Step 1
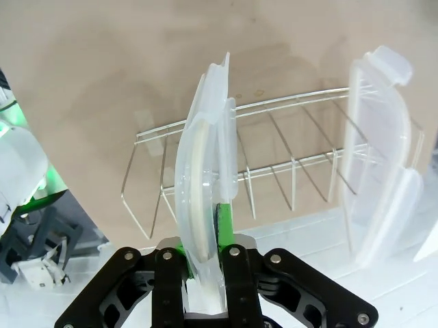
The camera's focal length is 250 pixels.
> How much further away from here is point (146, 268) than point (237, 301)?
2.2 centimeters
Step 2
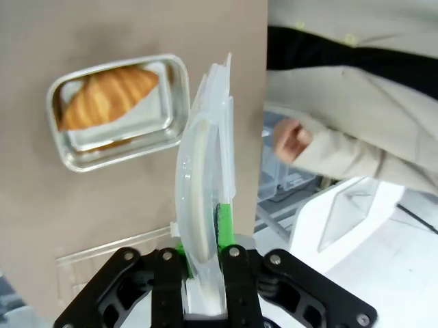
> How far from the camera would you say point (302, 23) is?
38.8 centimeters
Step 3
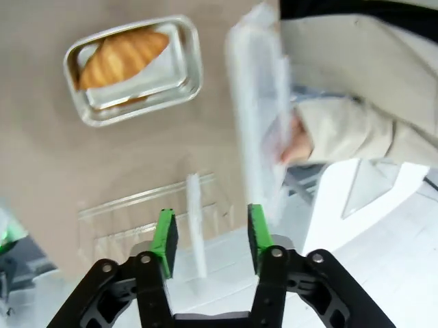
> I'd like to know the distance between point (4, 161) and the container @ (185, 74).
36.2 centimeters
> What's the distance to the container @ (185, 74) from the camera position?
39.2 centimeters
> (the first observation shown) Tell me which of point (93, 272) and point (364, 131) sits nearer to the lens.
Point (364, 131)
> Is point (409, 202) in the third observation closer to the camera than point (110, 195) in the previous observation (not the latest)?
No
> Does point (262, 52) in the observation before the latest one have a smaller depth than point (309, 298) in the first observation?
No
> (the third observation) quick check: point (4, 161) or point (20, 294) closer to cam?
Point (4, 161)
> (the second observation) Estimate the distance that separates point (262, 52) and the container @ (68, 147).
37.0 centimeters
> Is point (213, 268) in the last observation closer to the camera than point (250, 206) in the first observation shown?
No
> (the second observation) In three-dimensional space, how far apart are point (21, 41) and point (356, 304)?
41.8 centimeters
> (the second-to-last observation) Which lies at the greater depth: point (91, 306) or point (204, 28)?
Point (204, 28)
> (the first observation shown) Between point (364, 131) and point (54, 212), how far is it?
188.5 centimeters
